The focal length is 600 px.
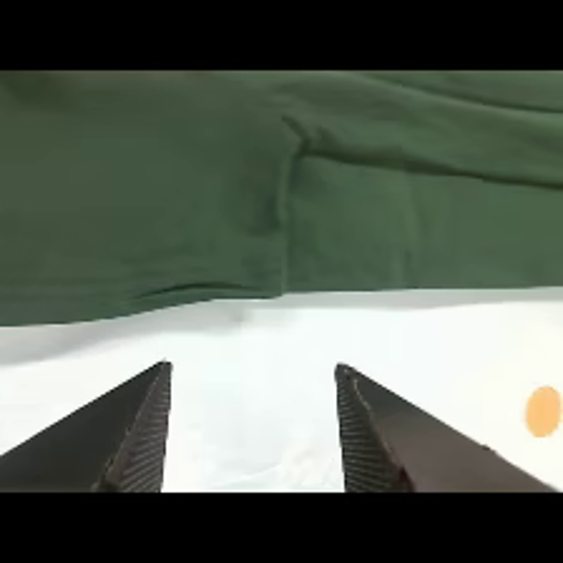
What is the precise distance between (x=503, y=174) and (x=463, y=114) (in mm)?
53

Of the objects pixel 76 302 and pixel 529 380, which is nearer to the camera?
pixel 76 302

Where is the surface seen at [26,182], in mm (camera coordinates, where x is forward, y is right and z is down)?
(300, -117, -54)

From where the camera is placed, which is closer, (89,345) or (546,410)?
(89,345)

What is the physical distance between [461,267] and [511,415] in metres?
0.115

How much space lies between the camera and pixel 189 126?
1.081ft

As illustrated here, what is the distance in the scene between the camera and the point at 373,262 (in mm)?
382

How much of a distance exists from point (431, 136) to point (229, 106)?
0.142 metres

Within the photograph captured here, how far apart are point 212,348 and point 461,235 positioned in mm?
191

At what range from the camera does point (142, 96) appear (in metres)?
0.317

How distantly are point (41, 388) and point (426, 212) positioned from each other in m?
0.259

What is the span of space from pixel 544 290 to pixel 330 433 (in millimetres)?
199

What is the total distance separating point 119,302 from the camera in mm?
318

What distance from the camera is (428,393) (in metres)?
0.401

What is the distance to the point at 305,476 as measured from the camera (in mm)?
365

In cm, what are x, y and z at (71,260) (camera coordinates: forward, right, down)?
(30.9, -9.8, -1.6)

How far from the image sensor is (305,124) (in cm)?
35.7

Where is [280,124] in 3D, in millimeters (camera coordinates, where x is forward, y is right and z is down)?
(349, 10, -97)

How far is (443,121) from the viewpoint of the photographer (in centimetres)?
40.1

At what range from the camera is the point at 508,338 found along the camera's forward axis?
0.428m
